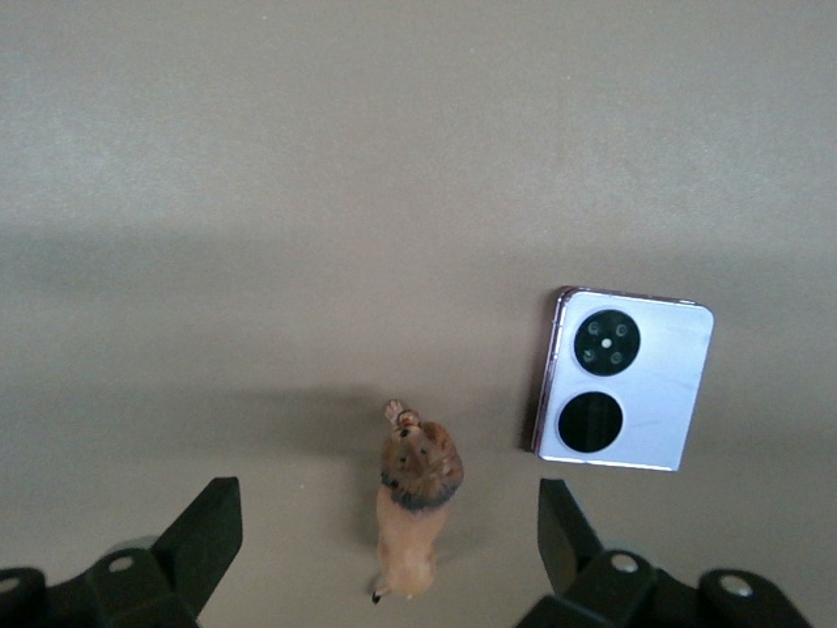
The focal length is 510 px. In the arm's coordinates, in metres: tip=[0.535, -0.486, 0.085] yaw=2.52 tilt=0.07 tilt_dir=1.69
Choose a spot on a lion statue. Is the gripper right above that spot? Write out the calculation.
Lion statue: pixel (416, 504)
Where the gripper would land: (391, 479)
Gap right in the image ≈ 0.009 m
Gap up in the image ≈ -0.007 m
Image right, in the arm's axes = (cos(yaw), sin(yaw)) = (cos(2.52), sin(2.52)) = (-0.813, 0.582)
Image up, in the arm's axes = (-sin(yaw), cos(yaw)) = (-0.582, -0.813)
Move = gap right · image right + gap up · image up = 0.009 · (-0.813, 0.582) + (-0.007) · (-0.582, -0.813) = (-0.003, 0.011) m
Target = tip + move = (0.535, -0.486) + (-0.003, 0.011) = (0.532, -0.475) m
Length of the move = √((-0.003)² + 0.011²) = 0.011 m
Lined up (within 0.02 m)? 0.011 < 0.02, so yes
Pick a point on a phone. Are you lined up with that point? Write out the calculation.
Phone: pixel (625, 381)
Where the gripper would land: (391, 479)
Gap right in the image ≈ 0.110 m
Gap up in the image ≈ 0.020 m
Image right, in the arm's axes = (cos(yaw), sin(yaw)) = (cos(2.52), sin(2.52)) = (-0.813, 0.582)
Image up, in the arm's axes = (-sin(yaw), cos(yaw)) = (-0.582, -0.813)
Move = gap right · image right + gap up · image up = 0.110 · (-0.813, 0.582) + 0.020 · (-0.582, -0.813) = (-0.101, 0.048) m
Target = tip + move = (0.535, -0.486) + (-0.101, 0.048) = (0.434, -0.438) m
Length of the move = √((-0.101)² + 0.048²) = 0.112 m
Lined up (within 0.02 m)? 0.112 ≥ 0.02, so no
